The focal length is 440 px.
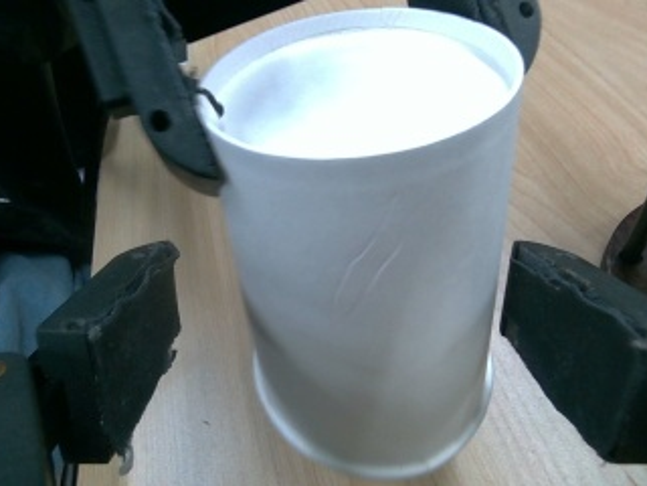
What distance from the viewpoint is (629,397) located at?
0.065m

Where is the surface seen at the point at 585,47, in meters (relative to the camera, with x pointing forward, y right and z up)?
(0.299, 0.174, 0.130)

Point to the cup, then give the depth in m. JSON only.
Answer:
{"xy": [373, 231], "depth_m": 0.070}

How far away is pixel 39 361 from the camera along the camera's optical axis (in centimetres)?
6.4

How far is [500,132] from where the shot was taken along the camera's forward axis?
0.227ft

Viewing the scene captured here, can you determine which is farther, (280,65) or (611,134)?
(611,134)

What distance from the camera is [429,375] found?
0.094 meters

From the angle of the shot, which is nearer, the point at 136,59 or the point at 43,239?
the point at 136,59

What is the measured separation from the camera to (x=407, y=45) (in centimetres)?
7.6

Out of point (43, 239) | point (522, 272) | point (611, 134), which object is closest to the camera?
point (522, 272)

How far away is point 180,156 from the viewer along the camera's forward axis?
0.070m

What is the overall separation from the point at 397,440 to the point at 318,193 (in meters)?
0.068

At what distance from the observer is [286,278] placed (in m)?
0.080

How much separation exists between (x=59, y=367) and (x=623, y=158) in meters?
0.268

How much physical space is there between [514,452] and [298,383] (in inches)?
4.26

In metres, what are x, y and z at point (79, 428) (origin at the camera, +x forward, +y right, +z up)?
(0.065, -0.037, -0.028)

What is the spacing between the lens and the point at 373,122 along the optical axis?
7.8 cm

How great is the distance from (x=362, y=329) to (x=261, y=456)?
12.4 cm
